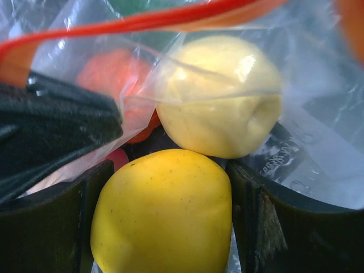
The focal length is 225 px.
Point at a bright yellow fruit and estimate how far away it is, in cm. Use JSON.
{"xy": [162, 216], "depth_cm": 9.1}
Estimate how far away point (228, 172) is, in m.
0.14
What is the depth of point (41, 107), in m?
0.07
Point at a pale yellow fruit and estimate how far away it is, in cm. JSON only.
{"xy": [219, 99], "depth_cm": 11.3}
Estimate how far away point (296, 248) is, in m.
0.07
